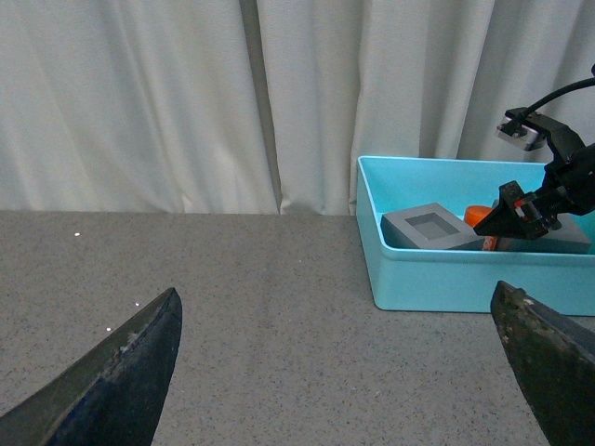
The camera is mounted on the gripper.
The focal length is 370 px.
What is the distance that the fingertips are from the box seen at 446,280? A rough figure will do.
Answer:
35 cm.
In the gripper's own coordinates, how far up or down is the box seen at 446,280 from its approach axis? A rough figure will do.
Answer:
Down by 19 cm.
